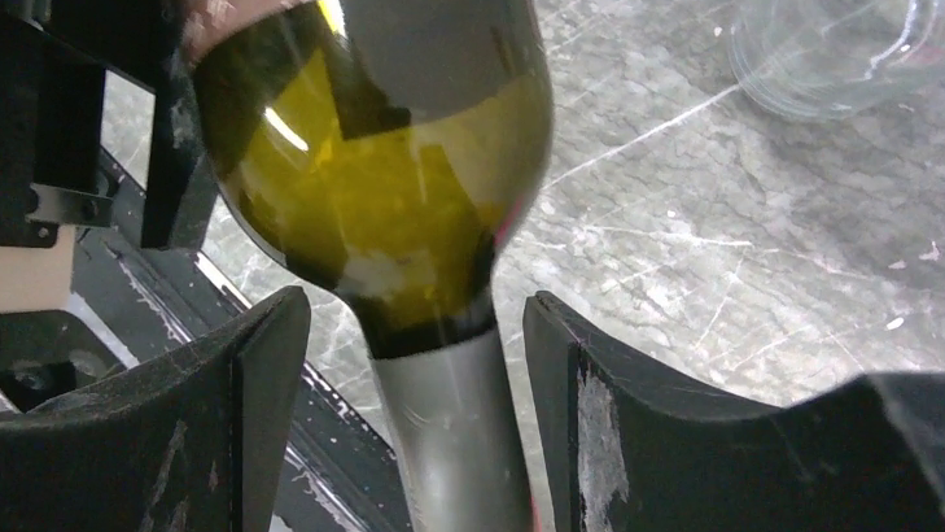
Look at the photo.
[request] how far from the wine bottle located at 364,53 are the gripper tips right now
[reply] 7.3 cm.
